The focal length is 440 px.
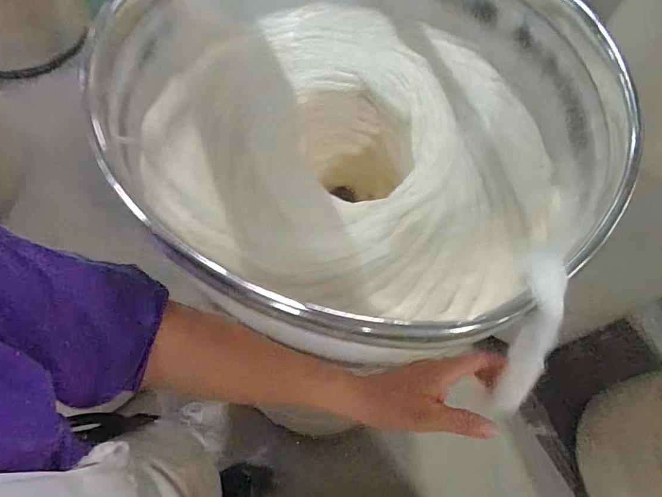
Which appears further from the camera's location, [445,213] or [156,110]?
[156,110]

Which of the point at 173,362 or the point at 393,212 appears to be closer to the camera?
the point at 173,362

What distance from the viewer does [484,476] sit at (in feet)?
4.42

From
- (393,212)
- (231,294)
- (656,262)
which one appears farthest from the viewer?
(656,262)

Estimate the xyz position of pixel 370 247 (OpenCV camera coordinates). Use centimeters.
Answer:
(4.0, -0.1, 44.5)

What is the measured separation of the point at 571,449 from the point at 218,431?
992mm

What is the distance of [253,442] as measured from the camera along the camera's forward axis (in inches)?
46.49

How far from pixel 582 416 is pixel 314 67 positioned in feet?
4.05

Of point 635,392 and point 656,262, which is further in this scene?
point 635,392

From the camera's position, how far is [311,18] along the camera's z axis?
0.55m

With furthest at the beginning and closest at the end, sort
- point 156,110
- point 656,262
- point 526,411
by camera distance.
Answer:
1. point 526,411
2. point 656,262
3. point 156,110

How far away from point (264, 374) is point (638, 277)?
0.99m

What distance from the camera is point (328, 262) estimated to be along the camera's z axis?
434 mm

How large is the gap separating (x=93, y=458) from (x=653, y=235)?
109.9cm

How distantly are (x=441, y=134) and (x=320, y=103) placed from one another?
5.87 inches

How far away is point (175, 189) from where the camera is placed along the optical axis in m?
0.46

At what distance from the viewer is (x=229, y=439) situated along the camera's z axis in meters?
1.18

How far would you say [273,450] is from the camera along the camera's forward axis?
118.4 centimetres

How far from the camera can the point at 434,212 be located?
459mm

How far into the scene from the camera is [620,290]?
1.04 m

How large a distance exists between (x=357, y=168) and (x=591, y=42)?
11.49 inches

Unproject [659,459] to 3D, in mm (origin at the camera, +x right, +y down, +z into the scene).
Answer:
(785, 503, 1063)

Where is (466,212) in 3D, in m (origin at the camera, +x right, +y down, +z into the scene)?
(0.142, -0.038, 0.463)
